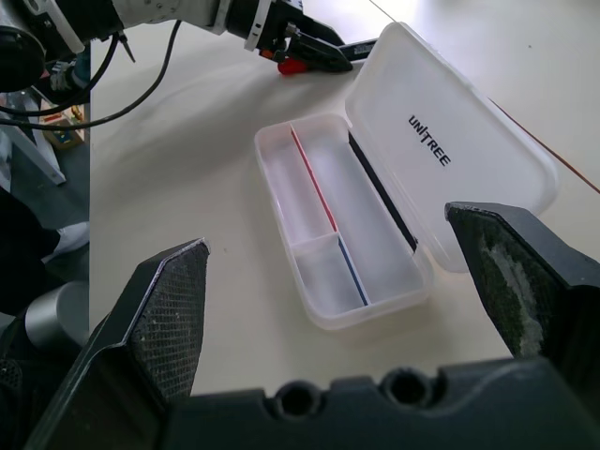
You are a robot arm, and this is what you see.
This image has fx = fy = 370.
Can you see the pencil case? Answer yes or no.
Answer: Yes.
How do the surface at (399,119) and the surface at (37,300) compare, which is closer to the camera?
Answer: The surface at (399,119).
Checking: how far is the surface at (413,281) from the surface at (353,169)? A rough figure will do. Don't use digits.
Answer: Twelve centimetres.
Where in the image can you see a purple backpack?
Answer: Not in frame.
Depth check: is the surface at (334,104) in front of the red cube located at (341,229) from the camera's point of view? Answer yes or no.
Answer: Not in the image.
